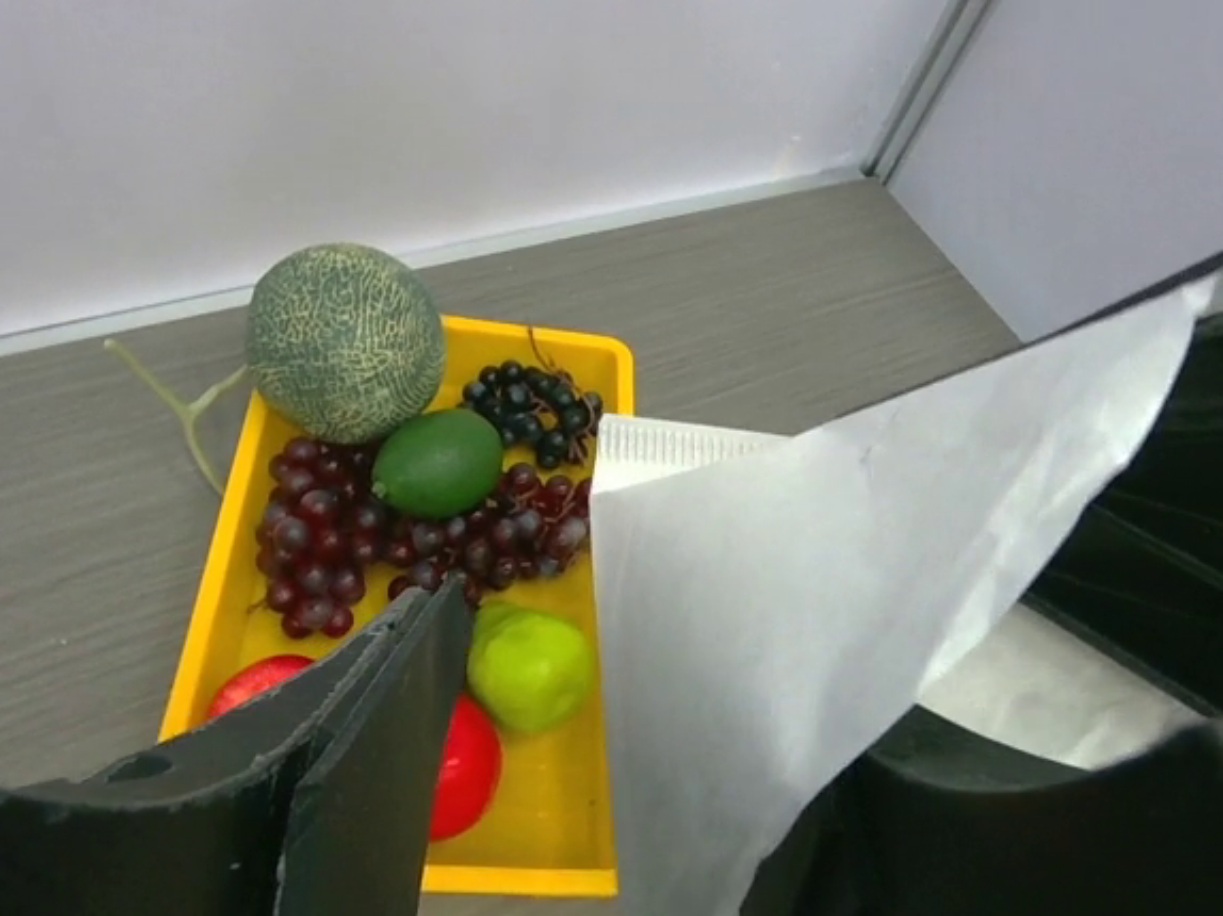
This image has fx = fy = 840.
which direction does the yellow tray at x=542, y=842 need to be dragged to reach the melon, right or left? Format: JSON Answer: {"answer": "left"}
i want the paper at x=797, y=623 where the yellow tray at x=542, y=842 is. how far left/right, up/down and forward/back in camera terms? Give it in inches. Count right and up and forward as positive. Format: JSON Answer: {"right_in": -2.2, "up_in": -6.9, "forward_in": 15.3}
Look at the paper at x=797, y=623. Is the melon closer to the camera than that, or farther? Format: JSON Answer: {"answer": "farther"}
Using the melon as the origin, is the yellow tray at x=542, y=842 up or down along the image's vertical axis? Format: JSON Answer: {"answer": "down"}
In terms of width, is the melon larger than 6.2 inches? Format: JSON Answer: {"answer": false}
